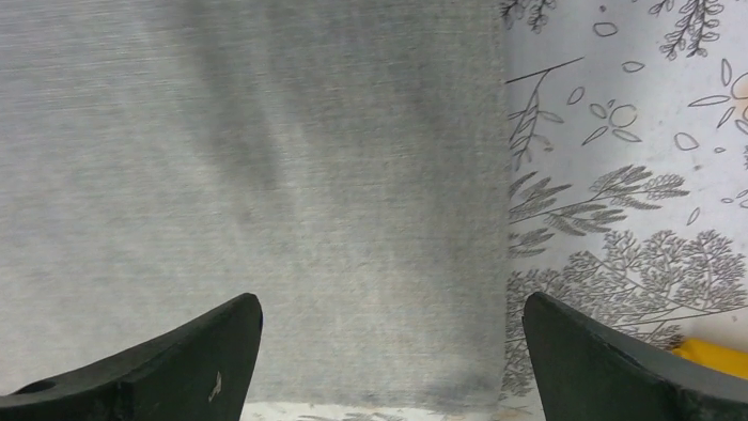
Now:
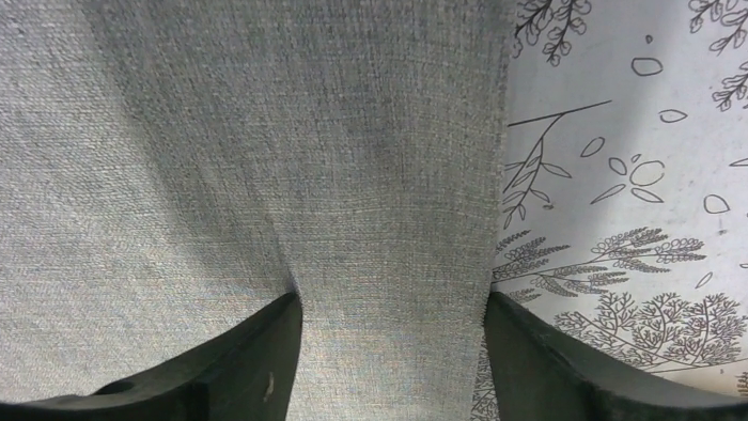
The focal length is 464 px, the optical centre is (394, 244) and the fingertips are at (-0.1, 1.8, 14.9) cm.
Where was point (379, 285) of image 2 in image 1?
[421, 225]
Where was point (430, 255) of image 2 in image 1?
[459, 194]
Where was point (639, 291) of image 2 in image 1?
[638, 228]
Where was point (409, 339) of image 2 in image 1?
[448, 279]
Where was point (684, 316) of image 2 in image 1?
[684, 255]
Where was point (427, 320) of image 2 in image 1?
[461, 257]
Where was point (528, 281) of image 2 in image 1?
[541, 221]
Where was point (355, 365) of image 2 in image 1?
[403, 310]
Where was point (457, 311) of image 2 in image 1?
[485, 247]
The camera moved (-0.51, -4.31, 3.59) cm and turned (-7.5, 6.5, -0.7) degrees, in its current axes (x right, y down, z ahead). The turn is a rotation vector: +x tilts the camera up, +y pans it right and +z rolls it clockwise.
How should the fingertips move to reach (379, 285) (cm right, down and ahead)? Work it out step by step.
Same point in image 1: (421, 225)
Lens distortion: small
With the camera's turn undone = (421, 225) rotated by (7.5, -6.5, 0.7) degrees = (369, 163)
Parallax in y = 163 - 285 = -122 px
Pixels from centre = 163 - 244 = -81 px
Depth = (focal length * move down - pixels from centre * move ahead) / parallax = (464 * (-4.31) - (-81) * 3.59) / (-122) = (-1999.84 - (-290.79)) / (-122) = -1709.05 / (-122) = 14.0 cm
Right of the camera = (x - centre x) * depth / focal length = (379 - 394) * 14.0 / 464 = -0.5 cm
Down from the camera = (y - centre y) * depth / focal length = (285 - 244) * 14.0 / 464 = 1.2 cm
From the fingertips = (right, down, depth) - fingertips = (-0.5, 1.2, 14.0) - (-0.1, 1.8, 14.9) = (-0.4, -0.6, -0.9) cm
Between the fingers? maybe
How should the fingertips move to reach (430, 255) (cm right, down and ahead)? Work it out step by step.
Same point in image 1: (459, 194)
Lens distortion: small
With the camera's turn undone = (459, 194) rotated by (7.5, -6.5, 0.7) degrees = (408, 133)
Parallax in y = 133 - 255 = -122 px
Pixels from centre = 133 - 244 = -111 px
Depth = (focal length * move down - pixels from centre * move ahead) / parallax = (464 * (-4.31) - (-111) * 3.59) / (-122) = (-1999.84 - (-398.49)) / (-122) = -1601.35 / (-122) = 13.1 cm
Right of the camera = (x - centre x) * depth / focal length = (430 - 394) * 13.1 / 464 = 1.0 cm
Down from the camera = (y - centre y) * depth / focal length = (255 - 244) * 13.1 / 464 = 0.3 cm
From the fingertips = (right, down, depth) - fingertips = (1.0, 0.3, 13.1) - (-0.1, 1.8, 14.9) = (1.1, -1.5, -1.8) cm
Between the fingers? no
